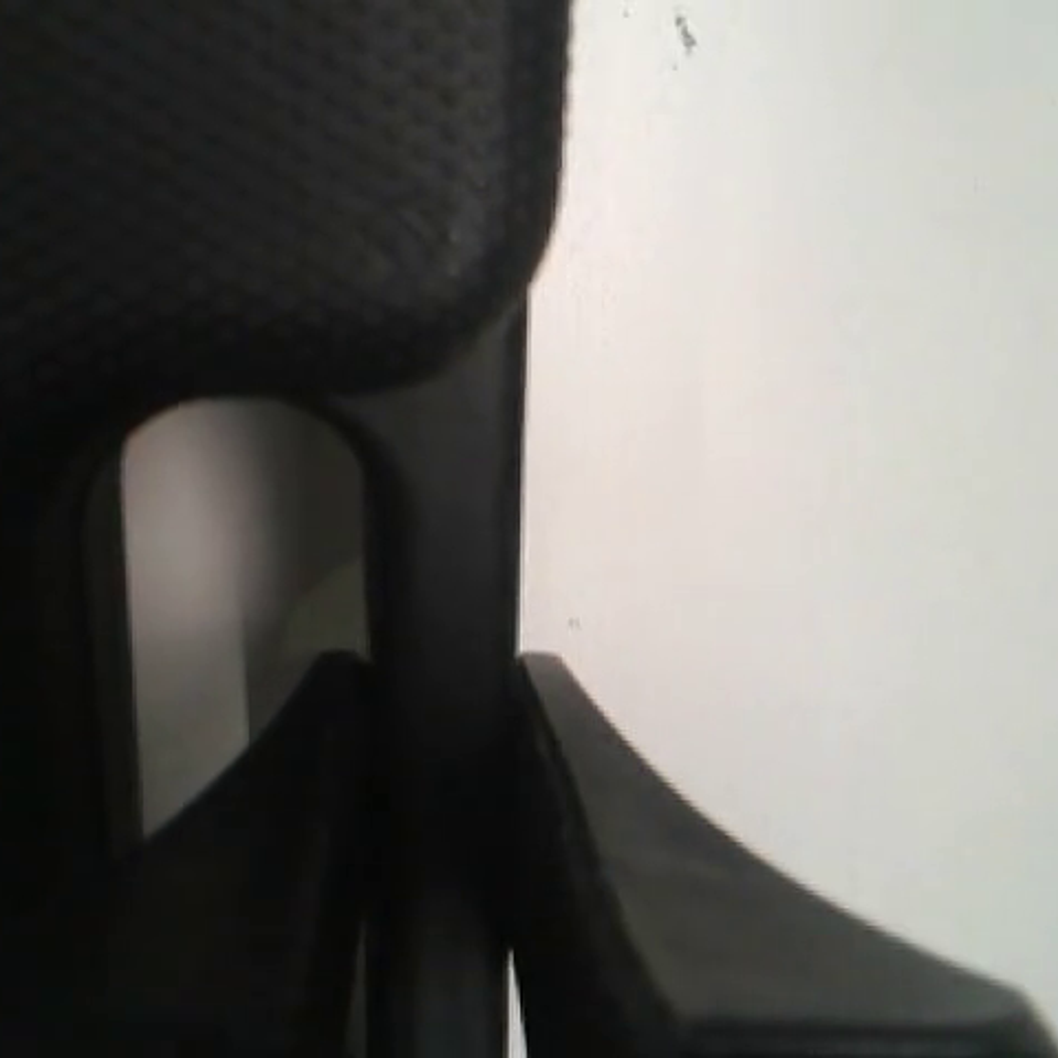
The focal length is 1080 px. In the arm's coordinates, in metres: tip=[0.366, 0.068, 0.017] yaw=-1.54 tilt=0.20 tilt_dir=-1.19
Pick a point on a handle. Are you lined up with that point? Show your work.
Handle: at (437, 554)
Where the gripper would land: (438, 790)
Offset right in the image ~ -0.003 m
Offset up in the image ~ 0.033 m
Image right, in the arm's axes = (cos(yaw), sin(yaw)) = (cos(-1.54), sin(-1.54)) = (0.031, -1.000)
Image up, in the arm's axes = (-sin(yaw), cos(yaw)) = (1.000, 0.031)
Move = offset right * image right + offset up * image up = -0.003 * (0.031, -1.000) + 0.033 * (1.000, 0.031) = (0.033, 0.004) m
Goal = tip + move = (0.366, 0.068) + (0.033, 0.004) = (0.399, 0.072) m
Distance to move = sqrt(0.033**2 + 0.004**2) = 0.033 m
Lined up (within 0.02 m)? 0.033 >= 0.02, so no
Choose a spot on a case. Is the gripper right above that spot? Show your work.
Case: at (54, 221)
Where the gripper would land: (438, 790)
Offset right in the image ~ -0.034 m
Offset up in the image ~ 0.062 m
Image right, in the arm's axes = (cos(yaw), sin(yaw)) = (cos(-1.54), sin(-1.54)) = (0.031, -1.000)
Image up, in the arm's axes = (-sin(yaw), cos(yaw)) = (1.000, 0.031)
Move = offset right * image right + offset up * image up = -0.034 * (0.031, -1.000) + 0.062 * (1.000, 0.031) = (0.061, 0.036) m
Goal = tip + move = (0.366, 0.068) + (0.061, 0.036) = (0.427, 0.104) m
Distance to move = sqrt(0.061**2 + 0.036**2) = 0.071 m
Lined up (within 0.02 m)? 0.071 >= 0.02, so no
